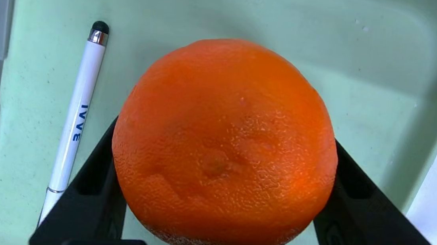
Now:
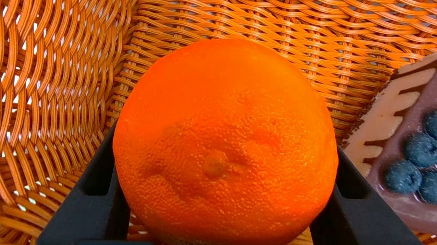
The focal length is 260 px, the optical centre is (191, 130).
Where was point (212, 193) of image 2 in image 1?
moved
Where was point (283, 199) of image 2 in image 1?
moved
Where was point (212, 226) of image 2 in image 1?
moved
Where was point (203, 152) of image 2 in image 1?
moved
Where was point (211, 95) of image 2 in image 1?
moved
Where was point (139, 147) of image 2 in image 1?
moved
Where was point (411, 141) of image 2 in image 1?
out of view
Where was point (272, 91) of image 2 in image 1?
moved
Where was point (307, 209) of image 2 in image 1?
on the gripper
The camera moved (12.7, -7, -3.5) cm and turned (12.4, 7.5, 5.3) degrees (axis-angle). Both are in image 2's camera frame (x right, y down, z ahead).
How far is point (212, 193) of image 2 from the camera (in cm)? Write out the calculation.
Same point in image 1: it moved, so can't triangulate
Estimated depth ~ 7.1 cm
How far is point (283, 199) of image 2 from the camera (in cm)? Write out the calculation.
Same point in image 1: it moved, so can't triangulate
Estimated depth ~ 7.0 cm
